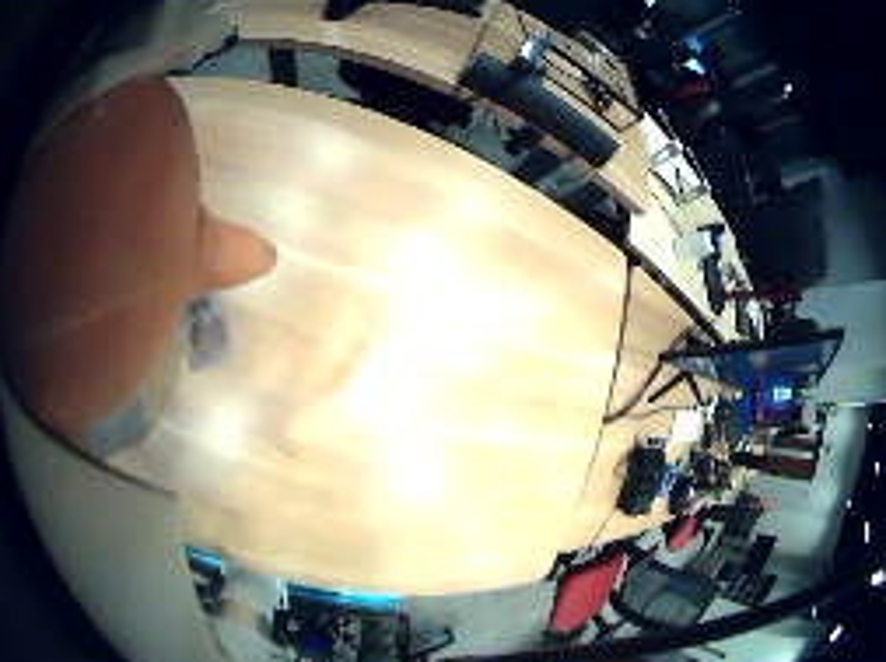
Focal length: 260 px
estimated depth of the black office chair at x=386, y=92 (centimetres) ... 68
